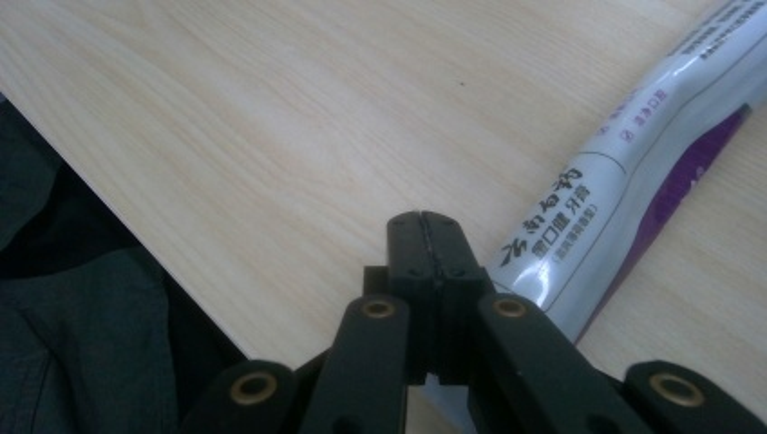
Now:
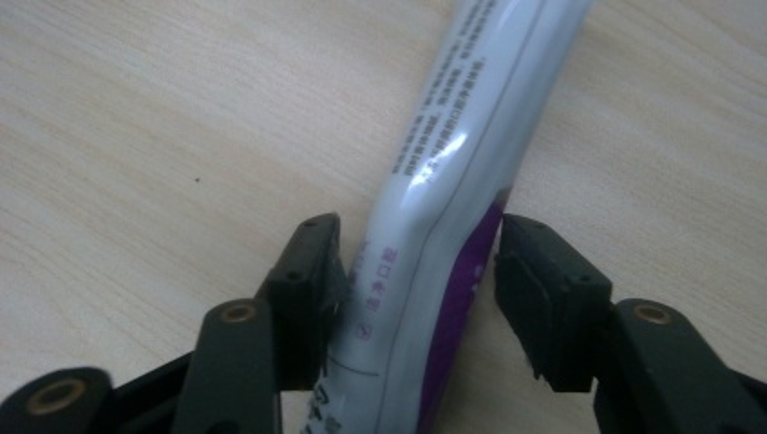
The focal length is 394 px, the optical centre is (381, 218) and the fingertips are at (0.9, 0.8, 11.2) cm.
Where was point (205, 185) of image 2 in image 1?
[467, 88]
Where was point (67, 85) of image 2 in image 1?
[374, 14]
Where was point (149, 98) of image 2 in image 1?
[432, 28]
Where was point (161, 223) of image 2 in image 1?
[429, 107]
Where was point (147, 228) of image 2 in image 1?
[416, 109]
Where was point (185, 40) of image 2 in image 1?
out of view
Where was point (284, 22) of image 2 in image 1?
out of view
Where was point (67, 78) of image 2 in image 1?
[375, 10]
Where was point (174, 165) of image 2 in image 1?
[444, 71]
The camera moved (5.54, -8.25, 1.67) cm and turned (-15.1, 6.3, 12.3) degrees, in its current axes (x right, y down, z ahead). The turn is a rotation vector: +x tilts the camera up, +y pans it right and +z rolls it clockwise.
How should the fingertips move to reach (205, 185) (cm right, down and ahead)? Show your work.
Same point in image 1: (467, 88)
Lens distortion: small
With the camera's turn undone = (467, 88) rotated by (15.1, -6.3, -12.3) degrees = (386, -51)
Parallax in y = -51 − 185 = -236 px
Pixels from centre = -51 − 218 = -269 px
Depth = (focal length × move down − pixels from centre × move ahead) ÷ parallax = (394 × (-8.25) − (-269) × 1.67) ÷ (-236) = (-3250.5 − (-449.23)) ÷ (-236) = -2801.27 ÷ (-236) = 11.9 cm
Right of the camera = (x − centre x) × depth ÷ focal length = (205 − 381) × 11.9 ÷ 394 = -5.3 cm
Down from the camera = (y − centre y) × depth ÷ focal length = (185 − 218) × 11.9 ÷ 394 = -1.0 cm
From the fingertips = (right, down, depth) − fingertips = (-5.3, -1.0, 11.9) − (0.9, 0.8, 11.2) = (-6.2, -1.8, 0.7) cm
Between the fingers? no
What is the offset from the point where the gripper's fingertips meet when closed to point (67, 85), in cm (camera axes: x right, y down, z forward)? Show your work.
Same point in image 1: (374, 14)
Lens distortion: small
With the camera's turn undone = (374, 14) rotated by (15.1, -6.3, -12.3) degrees = (259, -134)
Parallax in y = -134 − 85 = -219 px
Pixels from centre = -134 − 218 = -352 px
Depth = (focal length × move down − pixels from centre × move ahead) ÷ parallax = (394 × (-8.25) − (-352) × 1.67) ÷ (-219) = (-3250.5 − (-587.84)) ÷ (-219) = -2662.66 ÷ (-219) = 12.2 cm
Right of the camera ≈ -9.9 cm
Down from the camera ≈ -4.1 cm
From the fingertips = (right, down, depth) − fingertips = (-9.9, -4.1, 12.2) − (0.9, 0.8, 11.2) = (-10.8, -4.9, 1.0) cm
Between the fingers? no
